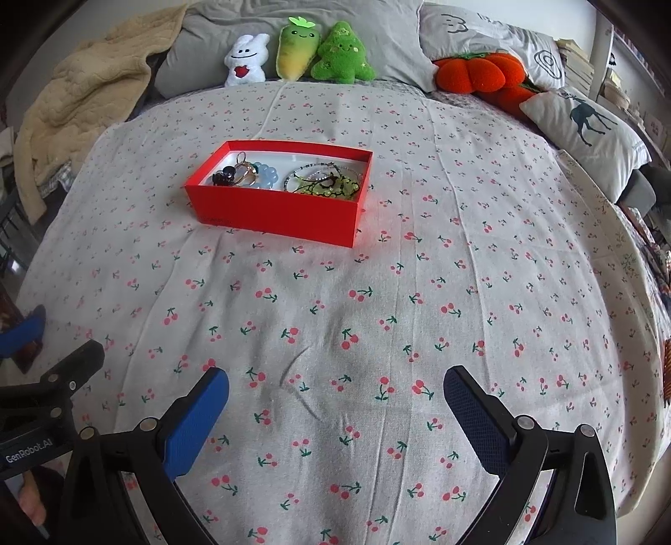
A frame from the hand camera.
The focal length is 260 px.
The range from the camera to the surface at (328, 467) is 137 mm.
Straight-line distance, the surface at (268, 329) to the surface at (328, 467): 111 mm.
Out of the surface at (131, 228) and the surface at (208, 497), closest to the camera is the surface at (208, 497).
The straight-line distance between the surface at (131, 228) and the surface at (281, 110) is 321 mm.
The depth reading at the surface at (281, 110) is 370 mm.
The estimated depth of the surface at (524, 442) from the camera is 51 mm.
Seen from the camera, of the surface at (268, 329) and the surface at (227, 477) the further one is the surface at (268, 329).
